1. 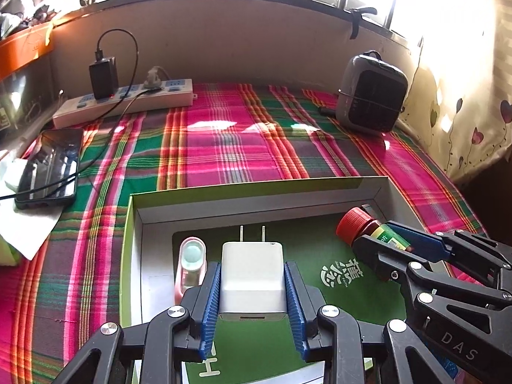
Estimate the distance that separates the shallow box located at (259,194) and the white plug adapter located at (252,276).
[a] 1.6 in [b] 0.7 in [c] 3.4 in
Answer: c
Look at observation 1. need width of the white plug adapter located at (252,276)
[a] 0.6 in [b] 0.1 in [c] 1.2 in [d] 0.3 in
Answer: c
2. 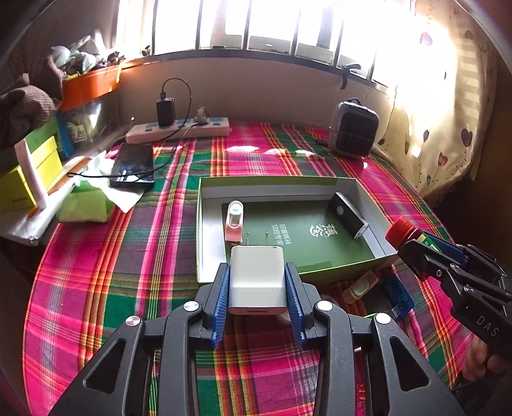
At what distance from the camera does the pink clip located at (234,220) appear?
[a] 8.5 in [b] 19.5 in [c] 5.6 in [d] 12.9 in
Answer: a
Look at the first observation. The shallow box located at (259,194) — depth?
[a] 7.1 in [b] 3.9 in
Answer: a
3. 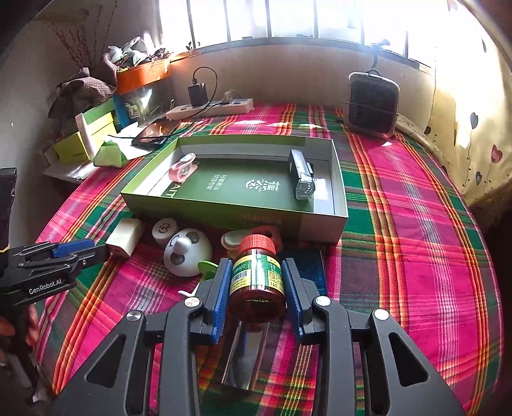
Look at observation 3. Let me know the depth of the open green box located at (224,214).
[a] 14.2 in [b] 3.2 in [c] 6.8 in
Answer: c
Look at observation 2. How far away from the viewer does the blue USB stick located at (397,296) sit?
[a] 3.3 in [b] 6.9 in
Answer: b
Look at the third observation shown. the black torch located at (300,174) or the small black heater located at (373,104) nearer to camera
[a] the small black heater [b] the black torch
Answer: b
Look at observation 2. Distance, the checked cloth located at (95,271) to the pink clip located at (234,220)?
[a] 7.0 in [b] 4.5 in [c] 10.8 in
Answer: a
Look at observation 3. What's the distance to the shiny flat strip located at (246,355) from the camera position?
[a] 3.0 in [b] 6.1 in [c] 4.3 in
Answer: c
